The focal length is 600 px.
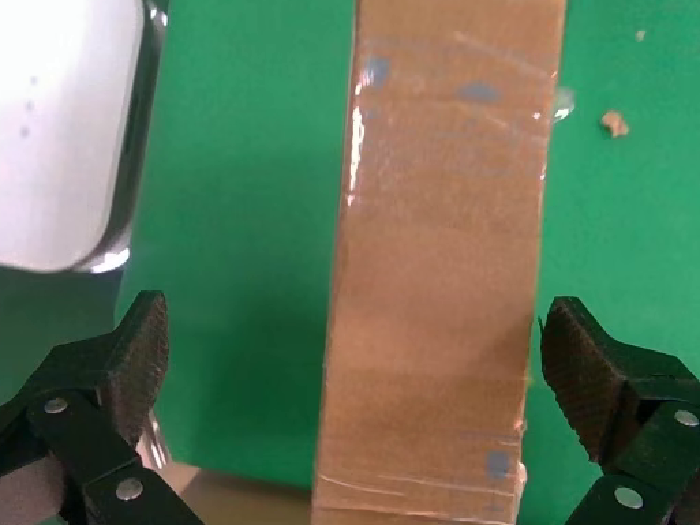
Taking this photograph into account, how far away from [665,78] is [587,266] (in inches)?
4.98

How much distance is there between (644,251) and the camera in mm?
380

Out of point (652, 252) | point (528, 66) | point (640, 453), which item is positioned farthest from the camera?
point (652, 252)

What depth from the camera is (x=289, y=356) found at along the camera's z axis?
40.3 centimetres

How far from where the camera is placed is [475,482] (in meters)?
0.134

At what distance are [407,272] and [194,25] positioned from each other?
355 millimetres

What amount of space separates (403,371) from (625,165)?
12.15 inches

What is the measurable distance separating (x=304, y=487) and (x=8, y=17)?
0.893 m

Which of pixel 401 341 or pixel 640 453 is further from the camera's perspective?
pixel 401 341

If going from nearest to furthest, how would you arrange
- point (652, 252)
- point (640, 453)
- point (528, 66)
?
point (640, 453)
point (528, 66)
point (652, 252)

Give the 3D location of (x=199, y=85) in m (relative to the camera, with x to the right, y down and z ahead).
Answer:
(-0.106, -0.125, 0.419)

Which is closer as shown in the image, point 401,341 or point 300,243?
point 401,341

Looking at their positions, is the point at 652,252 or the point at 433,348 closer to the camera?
the point at 433,348

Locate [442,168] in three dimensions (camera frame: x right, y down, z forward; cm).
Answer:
(2.0, -2.1, 13.4)

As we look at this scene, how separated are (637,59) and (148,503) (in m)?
0.403

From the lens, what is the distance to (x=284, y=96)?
41.0cm

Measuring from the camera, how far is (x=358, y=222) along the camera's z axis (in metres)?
0.135

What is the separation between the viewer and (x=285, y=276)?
406 mm

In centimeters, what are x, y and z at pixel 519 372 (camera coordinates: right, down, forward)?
(3.7, 2.5, 13.3)

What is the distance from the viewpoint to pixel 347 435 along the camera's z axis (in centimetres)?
13.5

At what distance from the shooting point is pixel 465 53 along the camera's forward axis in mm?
134

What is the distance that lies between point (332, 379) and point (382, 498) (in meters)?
0.030

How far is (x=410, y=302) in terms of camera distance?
0.135 meters
